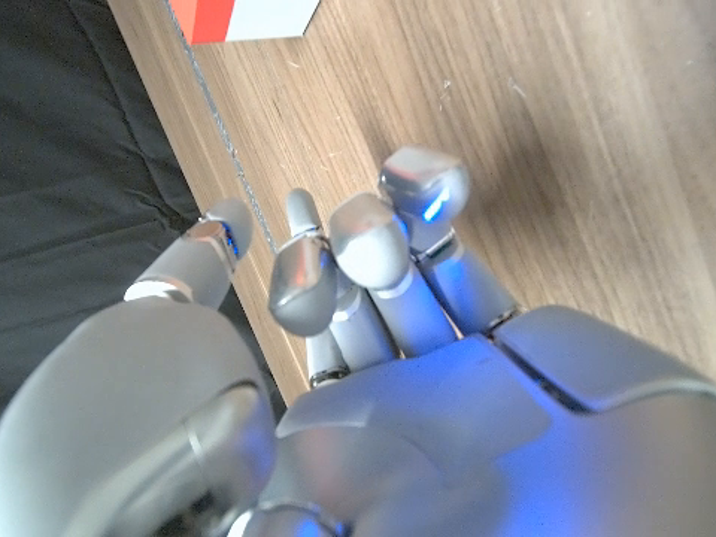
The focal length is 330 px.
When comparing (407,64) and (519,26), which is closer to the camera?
(519,26)

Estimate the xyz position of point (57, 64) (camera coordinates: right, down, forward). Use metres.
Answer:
(-0.523, -0.325, 0.544)

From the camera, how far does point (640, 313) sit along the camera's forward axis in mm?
142

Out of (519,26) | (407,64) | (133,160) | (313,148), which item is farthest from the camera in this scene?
(133,160)

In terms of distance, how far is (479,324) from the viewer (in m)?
0.094

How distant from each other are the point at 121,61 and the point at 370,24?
646mm

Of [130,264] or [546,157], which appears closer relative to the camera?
[546,157]

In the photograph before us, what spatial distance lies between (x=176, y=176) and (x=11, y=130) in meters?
0.247

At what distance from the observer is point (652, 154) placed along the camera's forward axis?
124 millimetres

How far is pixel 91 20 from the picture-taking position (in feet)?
1.898

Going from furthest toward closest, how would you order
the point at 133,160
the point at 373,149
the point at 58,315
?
the point at 133,160
the point at 58,315
the point at 373,149

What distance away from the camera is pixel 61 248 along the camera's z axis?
0.516m

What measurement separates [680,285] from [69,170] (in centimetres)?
75.1

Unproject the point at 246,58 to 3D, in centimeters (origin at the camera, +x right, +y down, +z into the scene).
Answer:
(-10.2, -17.5, 29.8)

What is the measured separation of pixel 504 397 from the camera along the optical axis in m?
0.064

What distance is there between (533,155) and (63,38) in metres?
0.788

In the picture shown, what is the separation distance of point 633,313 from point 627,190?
1.84 inches

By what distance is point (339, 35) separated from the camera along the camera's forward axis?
20.9cm

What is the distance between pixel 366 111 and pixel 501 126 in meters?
0.090

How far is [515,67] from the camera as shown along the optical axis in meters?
0.145

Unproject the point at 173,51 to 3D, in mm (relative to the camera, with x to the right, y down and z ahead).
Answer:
(-245, -264, 427)

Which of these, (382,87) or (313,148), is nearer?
(382,87)

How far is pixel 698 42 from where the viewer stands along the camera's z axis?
108 mm
